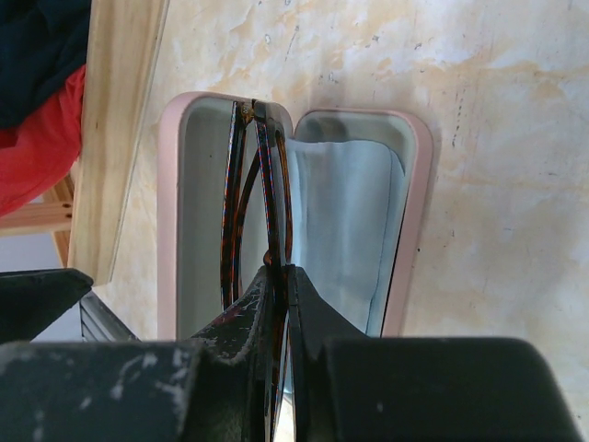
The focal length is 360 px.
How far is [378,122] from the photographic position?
6.33 inches

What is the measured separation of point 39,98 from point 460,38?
340 mm

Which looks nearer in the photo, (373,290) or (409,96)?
(409,96)

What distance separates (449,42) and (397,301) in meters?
0.108

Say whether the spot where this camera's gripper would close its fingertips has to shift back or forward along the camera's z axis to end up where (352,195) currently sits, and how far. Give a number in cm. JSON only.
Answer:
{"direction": "forward", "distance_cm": 2.7}

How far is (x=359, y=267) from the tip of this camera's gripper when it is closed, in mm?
46

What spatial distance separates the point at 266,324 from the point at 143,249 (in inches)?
13.64

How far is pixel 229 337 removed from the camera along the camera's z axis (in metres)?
0.078

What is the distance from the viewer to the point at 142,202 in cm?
38.3

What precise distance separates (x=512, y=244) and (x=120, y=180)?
0.381 metres

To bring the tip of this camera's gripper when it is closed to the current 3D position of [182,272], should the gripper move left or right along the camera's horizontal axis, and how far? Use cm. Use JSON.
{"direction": "left", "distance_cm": 4.1}

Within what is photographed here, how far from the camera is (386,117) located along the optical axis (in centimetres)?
15.7

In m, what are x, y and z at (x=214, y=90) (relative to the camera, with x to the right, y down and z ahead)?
(-0.057, -0.095, 0.258)

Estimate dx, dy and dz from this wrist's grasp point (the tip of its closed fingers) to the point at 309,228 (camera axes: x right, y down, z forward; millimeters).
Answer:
(12, -17, 50)

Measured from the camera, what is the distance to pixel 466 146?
135 millimetres

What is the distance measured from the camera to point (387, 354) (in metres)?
0.033

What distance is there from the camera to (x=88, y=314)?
2.060ft

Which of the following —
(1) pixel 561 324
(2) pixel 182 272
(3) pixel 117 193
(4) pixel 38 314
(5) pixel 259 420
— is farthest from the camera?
(3) pixel 117 193

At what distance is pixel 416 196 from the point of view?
152 mm

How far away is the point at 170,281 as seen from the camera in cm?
14.4

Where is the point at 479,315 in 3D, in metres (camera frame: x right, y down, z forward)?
(0.071, 0.035, 0.137)

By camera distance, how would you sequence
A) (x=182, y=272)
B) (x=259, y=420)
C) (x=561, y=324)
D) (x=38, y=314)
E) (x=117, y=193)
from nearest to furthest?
(x=259, y=420) < (x=561, y=324) < (x=182, y=272) < (x=38, y=314) < (x=117, y=193)

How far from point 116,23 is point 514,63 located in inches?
11.42

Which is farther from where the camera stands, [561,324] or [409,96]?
[409,96]

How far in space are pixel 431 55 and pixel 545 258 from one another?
3.39 inches

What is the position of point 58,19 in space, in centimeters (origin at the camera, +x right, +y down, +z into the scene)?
(-19.6, -17.0, 29.7)

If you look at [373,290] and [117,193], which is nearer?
[373,290]
